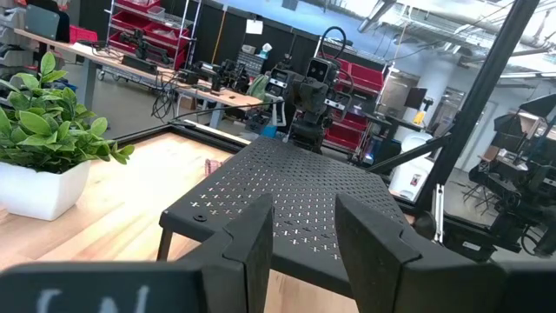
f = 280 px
(1) I'd like the distance from the camera to the leafy potted plant. Use millimetres. Roughly is fine.
Solution: Roughly 282 millimetres
(2) Exercise: find the lateral displacement from the fingertips to the leafy potted plant. Use millimetres. Roughly is fine.
Solution: Left by 244 millimetres
